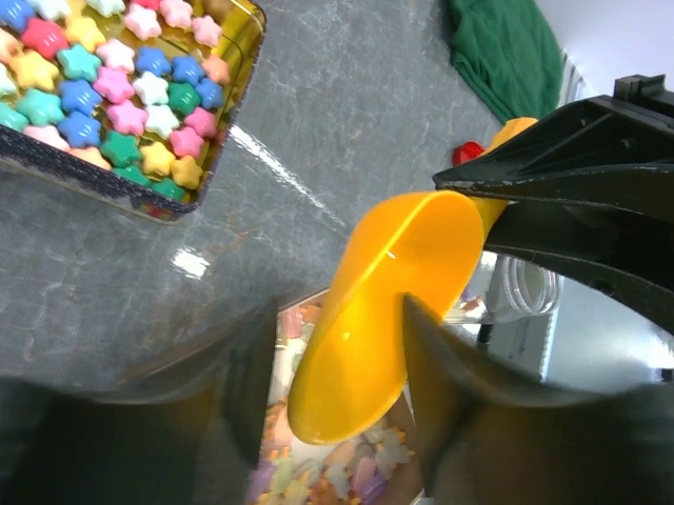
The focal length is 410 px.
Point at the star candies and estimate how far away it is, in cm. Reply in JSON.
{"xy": [116, 96], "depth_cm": 26.9}
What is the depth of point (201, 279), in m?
0.304
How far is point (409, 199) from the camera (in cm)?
16.1
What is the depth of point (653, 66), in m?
0.728
